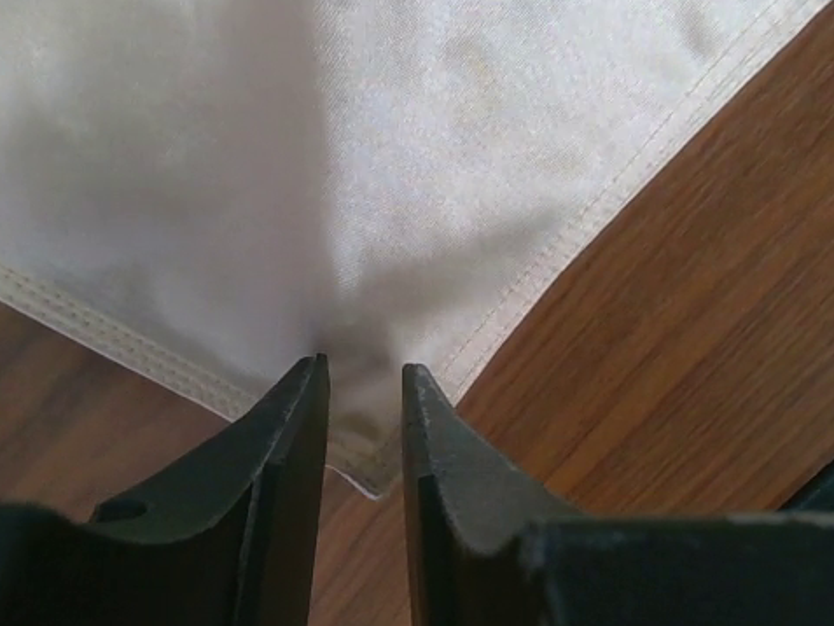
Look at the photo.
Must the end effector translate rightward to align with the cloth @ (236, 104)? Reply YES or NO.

NO

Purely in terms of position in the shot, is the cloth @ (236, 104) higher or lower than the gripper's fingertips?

higher

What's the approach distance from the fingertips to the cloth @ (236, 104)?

2.7 cm

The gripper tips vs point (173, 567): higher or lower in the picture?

higher

